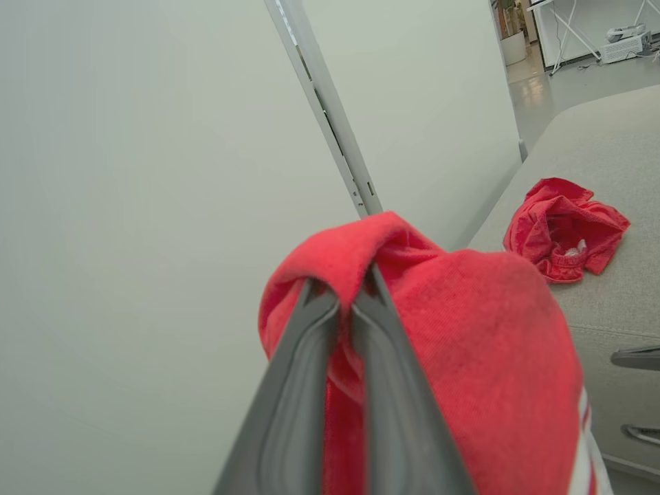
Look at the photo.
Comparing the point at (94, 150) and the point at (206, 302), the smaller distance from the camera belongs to the point at (94, 150).
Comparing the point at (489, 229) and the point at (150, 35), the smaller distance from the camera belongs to the point at (150, 35).
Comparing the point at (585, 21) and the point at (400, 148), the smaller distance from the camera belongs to the point at (400, 148).
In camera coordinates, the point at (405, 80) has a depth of 88.1cm.
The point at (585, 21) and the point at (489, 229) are 374.7cm apart.
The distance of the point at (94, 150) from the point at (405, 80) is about 76.0cm.
